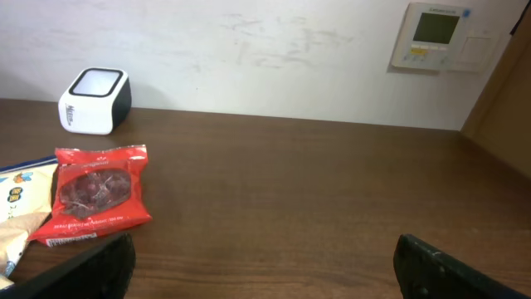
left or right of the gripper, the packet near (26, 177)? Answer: left
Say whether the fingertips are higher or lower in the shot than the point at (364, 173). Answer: lower
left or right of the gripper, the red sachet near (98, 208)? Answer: left
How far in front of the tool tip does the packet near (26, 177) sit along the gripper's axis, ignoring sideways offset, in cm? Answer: ~19.3 cm
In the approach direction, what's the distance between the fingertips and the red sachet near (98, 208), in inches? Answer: ~6.5 in
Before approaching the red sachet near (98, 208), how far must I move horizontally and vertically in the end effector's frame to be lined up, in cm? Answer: left 18.1 cm; down 11.0 cm
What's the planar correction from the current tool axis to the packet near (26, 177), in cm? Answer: left 27.5 cm; down 8.8 cm
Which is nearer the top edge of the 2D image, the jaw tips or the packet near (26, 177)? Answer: the packet near (26, 177)
